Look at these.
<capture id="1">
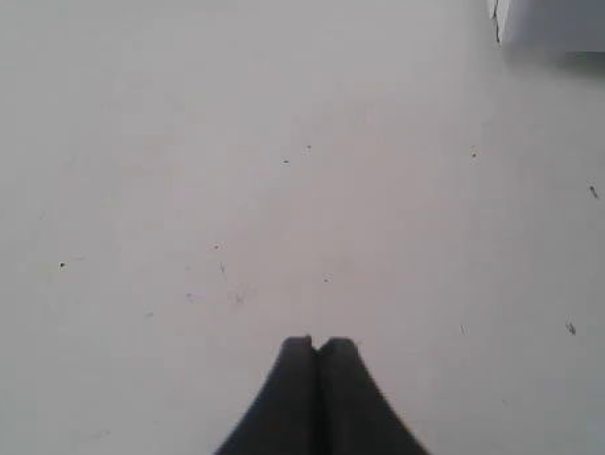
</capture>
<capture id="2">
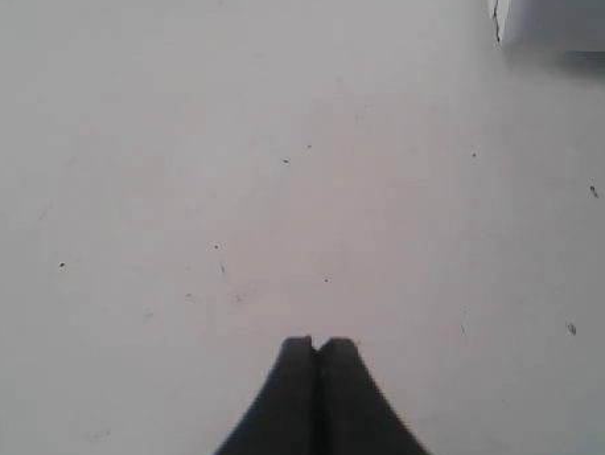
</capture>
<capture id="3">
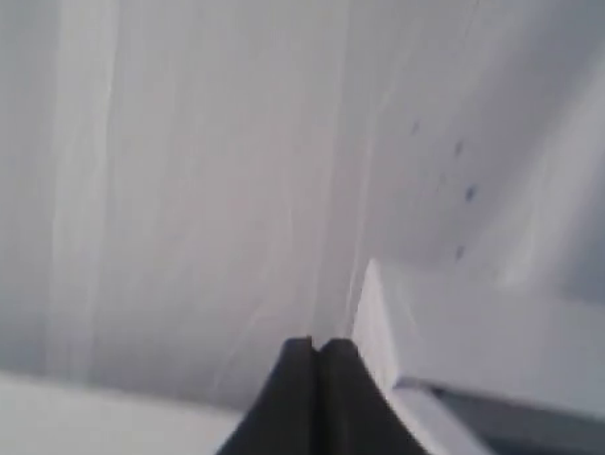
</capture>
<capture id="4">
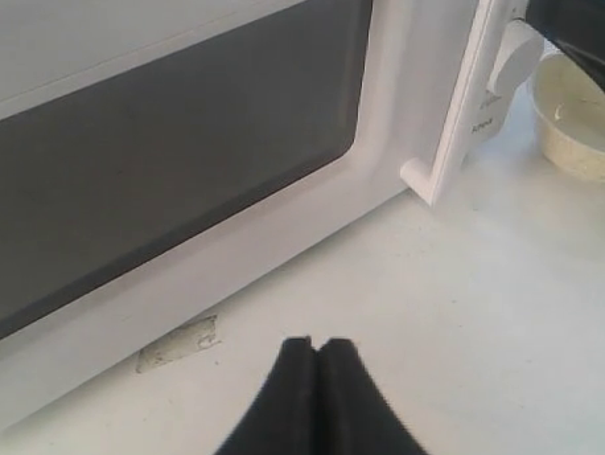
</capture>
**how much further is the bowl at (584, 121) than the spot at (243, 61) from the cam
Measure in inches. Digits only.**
10

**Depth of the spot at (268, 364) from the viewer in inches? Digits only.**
16

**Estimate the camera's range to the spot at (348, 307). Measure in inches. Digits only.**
17

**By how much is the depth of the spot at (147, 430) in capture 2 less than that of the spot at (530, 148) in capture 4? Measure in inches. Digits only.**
12

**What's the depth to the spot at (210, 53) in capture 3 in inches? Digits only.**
24

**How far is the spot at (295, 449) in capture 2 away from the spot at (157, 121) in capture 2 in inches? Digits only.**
11

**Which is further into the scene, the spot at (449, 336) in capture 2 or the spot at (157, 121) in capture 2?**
spot at (157, 121) in capture 2

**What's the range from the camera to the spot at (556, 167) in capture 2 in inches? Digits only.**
12

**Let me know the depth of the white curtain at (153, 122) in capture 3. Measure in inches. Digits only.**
24

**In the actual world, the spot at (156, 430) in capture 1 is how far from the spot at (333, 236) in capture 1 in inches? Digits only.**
4

